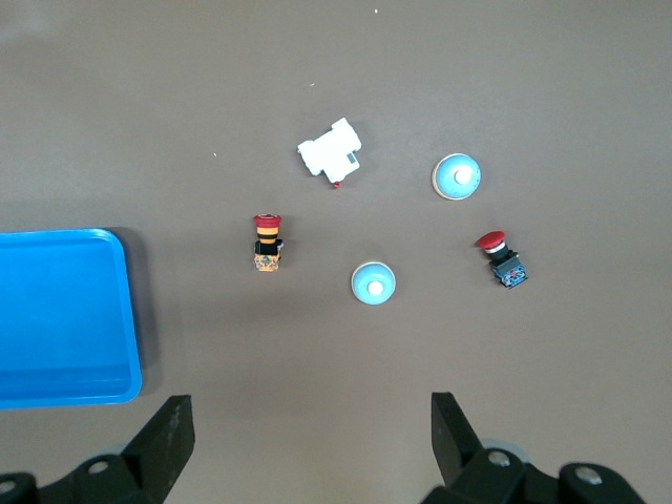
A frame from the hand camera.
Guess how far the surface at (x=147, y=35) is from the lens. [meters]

0.548 meters.

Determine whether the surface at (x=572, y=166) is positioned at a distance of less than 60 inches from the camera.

Yep.

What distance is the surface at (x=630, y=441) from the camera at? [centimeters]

64.0 centimeters.

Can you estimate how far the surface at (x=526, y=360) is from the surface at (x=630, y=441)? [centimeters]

22.2 centimeters.

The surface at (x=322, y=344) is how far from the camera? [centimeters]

61.8 centimeters.

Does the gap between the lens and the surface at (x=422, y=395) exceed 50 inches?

Nope.

